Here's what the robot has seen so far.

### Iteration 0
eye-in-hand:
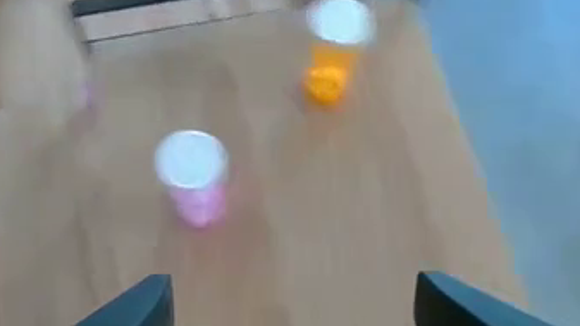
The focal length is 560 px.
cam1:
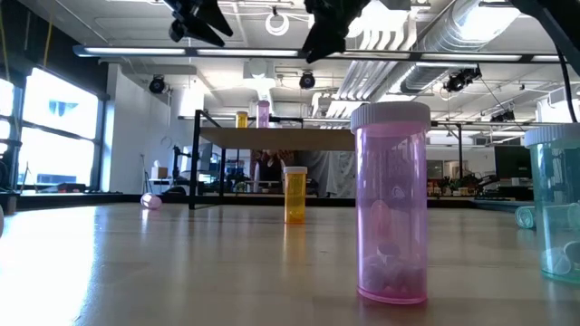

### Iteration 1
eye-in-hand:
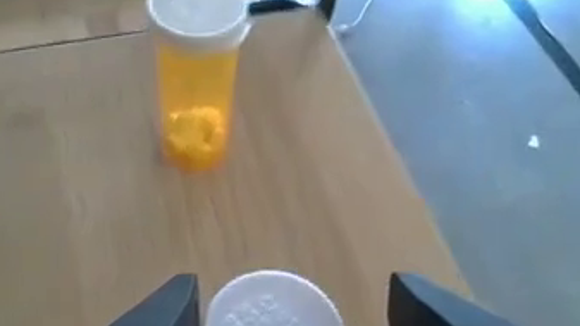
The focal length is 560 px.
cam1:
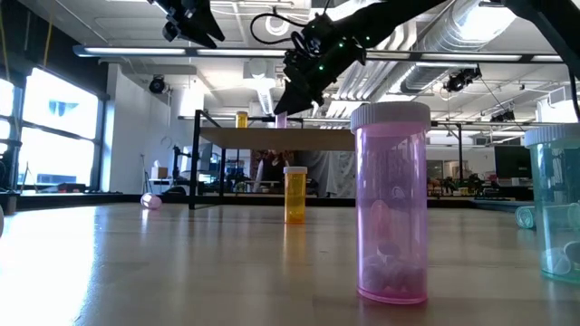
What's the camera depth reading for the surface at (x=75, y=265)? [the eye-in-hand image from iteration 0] It's 412 mm away.
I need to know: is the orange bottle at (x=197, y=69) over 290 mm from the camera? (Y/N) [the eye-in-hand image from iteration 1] N
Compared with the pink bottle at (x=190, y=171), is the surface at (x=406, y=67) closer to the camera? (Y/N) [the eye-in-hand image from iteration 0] N
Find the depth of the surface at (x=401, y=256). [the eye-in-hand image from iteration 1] About 182 mm from the camera.
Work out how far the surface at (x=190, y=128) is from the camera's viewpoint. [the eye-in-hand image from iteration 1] The depth is 174 mm.
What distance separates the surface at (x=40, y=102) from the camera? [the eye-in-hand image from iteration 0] 467 mm, roughly.
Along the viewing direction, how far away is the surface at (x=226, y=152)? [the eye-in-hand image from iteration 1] Around 193 mm.
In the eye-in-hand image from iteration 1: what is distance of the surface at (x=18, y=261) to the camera I'd estimate 159 mm.
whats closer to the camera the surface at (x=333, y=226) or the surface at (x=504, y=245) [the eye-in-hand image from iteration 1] The surface at (x=333, y=226), I think.
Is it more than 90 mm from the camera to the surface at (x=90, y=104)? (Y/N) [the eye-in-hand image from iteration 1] Y
